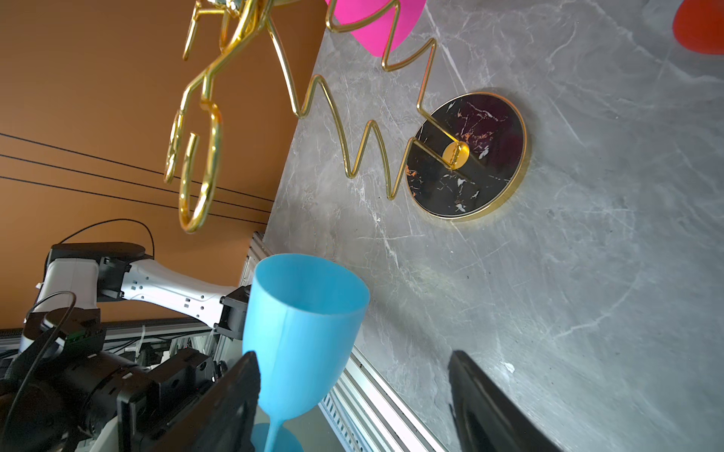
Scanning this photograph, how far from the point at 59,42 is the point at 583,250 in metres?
0.85

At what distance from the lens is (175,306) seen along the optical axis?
0.46 metres

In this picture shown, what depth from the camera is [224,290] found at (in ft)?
1.57

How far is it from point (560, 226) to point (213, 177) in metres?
0.31

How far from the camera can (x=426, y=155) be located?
36.0 centimetres

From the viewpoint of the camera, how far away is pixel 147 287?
0.46 metres

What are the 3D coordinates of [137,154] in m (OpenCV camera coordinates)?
(-0.486, -0.136, 0.572)

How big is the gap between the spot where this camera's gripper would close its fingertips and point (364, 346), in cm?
34.7

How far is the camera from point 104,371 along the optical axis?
0.25m

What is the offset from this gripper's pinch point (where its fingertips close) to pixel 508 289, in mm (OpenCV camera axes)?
(171, 23, 185)

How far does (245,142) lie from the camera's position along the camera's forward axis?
700mm

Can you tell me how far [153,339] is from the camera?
68.0 cm

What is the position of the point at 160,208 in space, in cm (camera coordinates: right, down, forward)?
(-47.6, -2.3, 62.9)

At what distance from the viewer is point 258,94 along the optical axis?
0.68m

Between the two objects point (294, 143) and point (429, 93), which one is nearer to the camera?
point (429, 93)

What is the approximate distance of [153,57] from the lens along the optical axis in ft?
1.77

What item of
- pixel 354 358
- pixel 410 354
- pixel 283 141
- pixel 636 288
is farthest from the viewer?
pixel 283 141

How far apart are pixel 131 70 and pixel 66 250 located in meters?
0.36

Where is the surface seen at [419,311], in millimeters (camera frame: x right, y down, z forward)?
(91, 120, 352)

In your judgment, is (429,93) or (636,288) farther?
(429,93)

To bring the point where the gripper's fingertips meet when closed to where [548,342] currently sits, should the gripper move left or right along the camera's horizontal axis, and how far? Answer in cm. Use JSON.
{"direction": "right", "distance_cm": 19.2}

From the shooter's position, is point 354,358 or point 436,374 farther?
point 354,358

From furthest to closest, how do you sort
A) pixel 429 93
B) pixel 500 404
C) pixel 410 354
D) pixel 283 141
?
pixel 283 141 → pixel 429 93 → pixel 410 354 → pixel 500 404

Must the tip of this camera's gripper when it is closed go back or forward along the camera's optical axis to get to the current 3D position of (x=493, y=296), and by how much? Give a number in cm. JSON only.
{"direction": "forward", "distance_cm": 19.5}

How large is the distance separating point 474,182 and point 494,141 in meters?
0.05

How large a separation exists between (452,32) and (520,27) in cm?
10.2

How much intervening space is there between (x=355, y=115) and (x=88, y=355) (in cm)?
50.7
